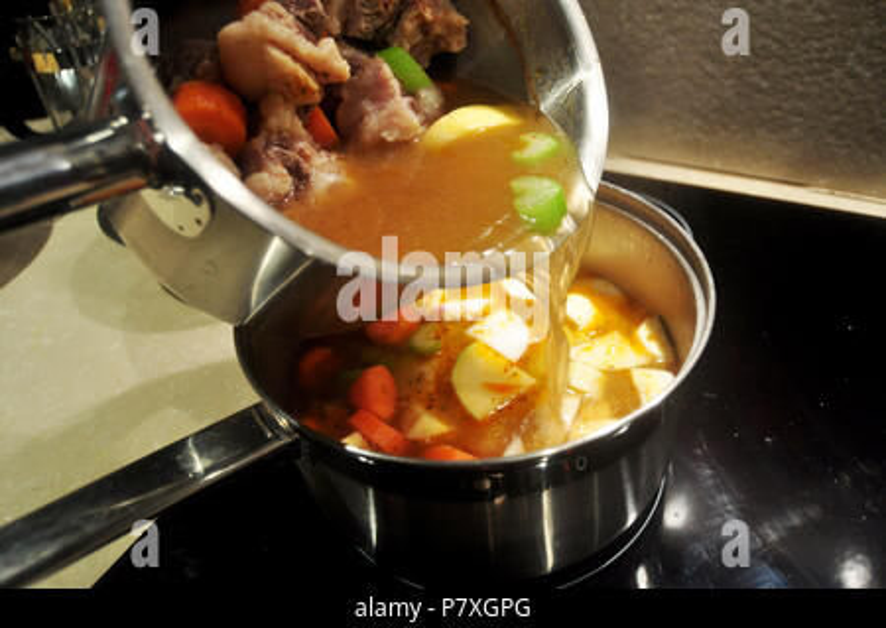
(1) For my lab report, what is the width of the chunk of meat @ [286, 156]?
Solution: 4cm
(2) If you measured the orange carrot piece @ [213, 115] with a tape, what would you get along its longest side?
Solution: 3cm
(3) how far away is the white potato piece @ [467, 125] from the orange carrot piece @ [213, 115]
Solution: 11cm
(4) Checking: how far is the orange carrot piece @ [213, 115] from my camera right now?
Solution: 46cm
